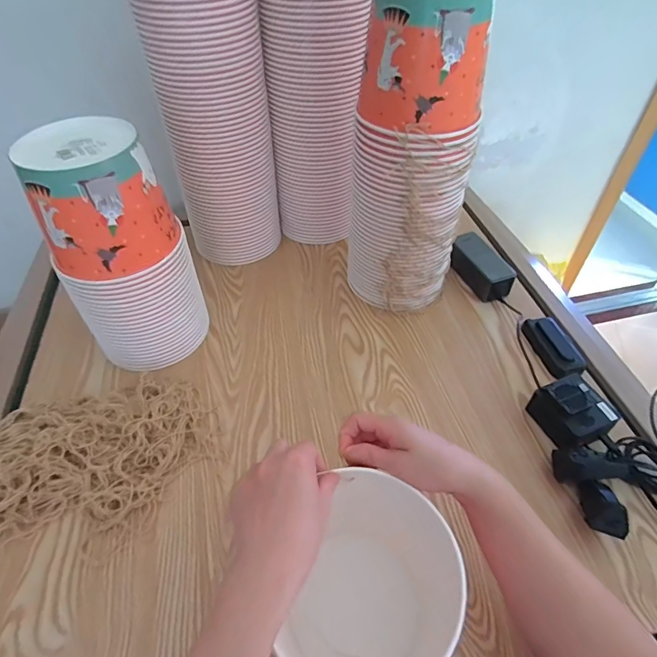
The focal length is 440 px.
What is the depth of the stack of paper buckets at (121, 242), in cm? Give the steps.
Edges: (57, 121), (173, 364)
True size ≈ 35.4 cm
Apparent size = sqrt((173 - 57)^2 + (364 - 121)^2) = 269 px
Depth = focal length * true size / apparent size = 440 * 35.4 / 269 = 57.9 cm
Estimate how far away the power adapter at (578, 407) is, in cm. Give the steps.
Edges: (547, 384), (596, 440)
True size ≈ 9.5 cm
Apparent size = sqrt((596 - 547)^2 + (440 - 384)^2) = 74 px
Depth = focal length * true size / apparent size = 440 * 9.5 / 74 = 56.5 cm
